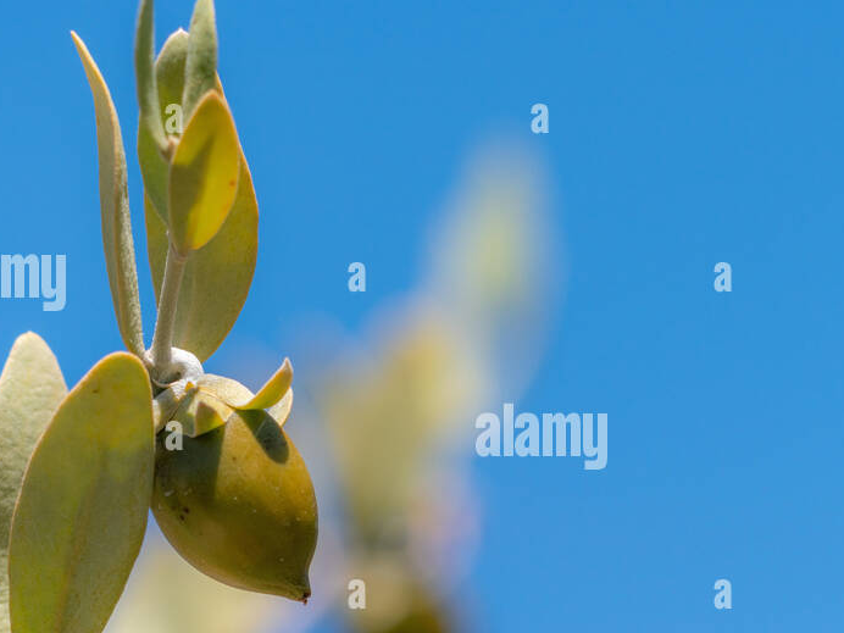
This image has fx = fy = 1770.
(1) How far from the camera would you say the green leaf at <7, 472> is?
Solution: 15.3 centimetres.
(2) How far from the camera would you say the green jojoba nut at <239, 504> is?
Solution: 15.0 centimetres.
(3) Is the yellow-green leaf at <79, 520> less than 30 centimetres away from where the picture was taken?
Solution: Yep.
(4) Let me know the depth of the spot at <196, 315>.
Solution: 15.5 centimetres.
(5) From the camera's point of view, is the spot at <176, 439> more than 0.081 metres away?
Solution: Yep.
